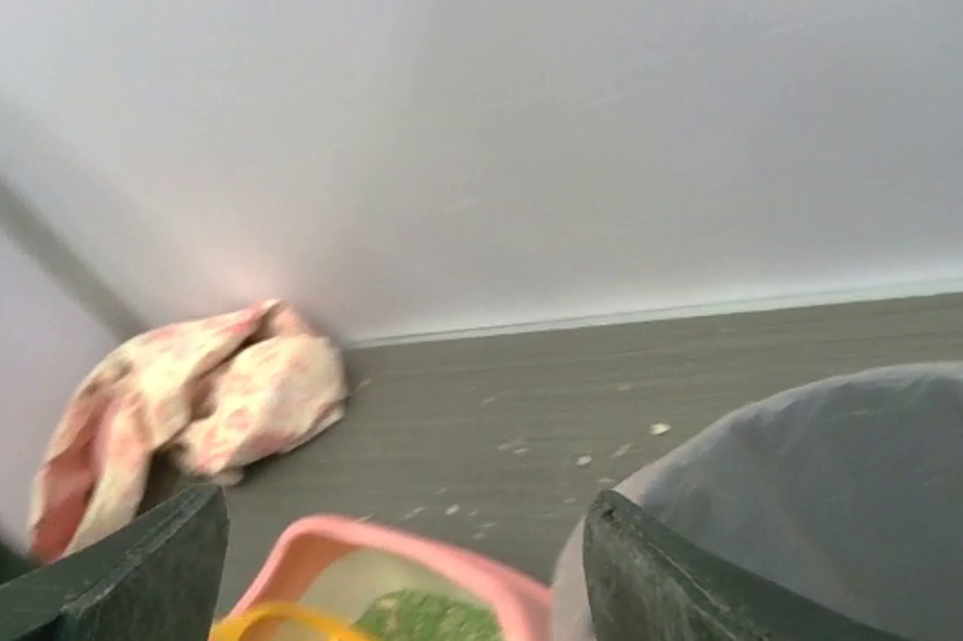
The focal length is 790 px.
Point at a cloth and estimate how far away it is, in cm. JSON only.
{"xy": [218, 389], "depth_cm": 83.7}
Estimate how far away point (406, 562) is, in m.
0.639
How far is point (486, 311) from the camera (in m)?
0.830
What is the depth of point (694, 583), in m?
0.096
